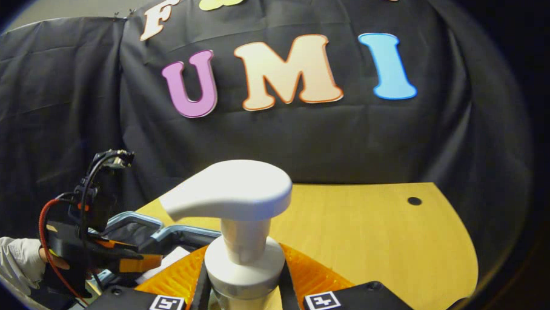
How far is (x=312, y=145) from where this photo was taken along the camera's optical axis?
72.6 cm

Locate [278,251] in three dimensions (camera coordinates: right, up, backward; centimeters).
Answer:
(0.5, -6.8, -10.7)

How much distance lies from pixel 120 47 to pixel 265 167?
1.306 m

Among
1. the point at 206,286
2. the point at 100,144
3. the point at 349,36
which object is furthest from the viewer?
the point at 100,144

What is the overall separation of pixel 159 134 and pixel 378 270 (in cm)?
103.1

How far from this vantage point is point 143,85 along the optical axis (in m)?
0.758

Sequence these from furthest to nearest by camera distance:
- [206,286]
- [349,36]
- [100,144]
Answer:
[100,144]
[349,36]
[206,286]

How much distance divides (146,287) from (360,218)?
562 mm

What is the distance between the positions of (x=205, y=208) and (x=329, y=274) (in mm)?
86

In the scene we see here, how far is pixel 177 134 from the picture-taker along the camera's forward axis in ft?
2.639

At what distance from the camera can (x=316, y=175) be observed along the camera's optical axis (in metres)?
0.760

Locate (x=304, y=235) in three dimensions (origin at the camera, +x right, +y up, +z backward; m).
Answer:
(0.086, -0.238, -0.467)

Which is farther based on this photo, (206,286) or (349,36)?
(349,36)

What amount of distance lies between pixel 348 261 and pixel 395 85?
2.234 ft

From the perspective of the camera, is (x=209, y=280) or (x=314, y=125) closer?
(x=209, y=280)

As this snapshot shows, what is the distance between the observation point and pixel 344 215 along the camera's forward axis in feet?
1.760

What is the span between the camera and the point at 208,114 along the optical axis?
757mm

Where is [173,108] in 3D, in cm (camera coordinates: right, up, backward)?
(-45.3, 24.9, -77.1)

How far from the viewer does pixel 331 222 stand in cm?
50.9

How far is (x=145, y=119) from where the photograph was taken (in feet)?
2.662

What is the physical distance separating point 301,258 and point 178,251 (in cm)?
41.8

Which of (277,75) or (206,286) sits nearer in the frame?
(206,286)

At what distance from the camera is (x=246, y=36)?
64.0 centimetres
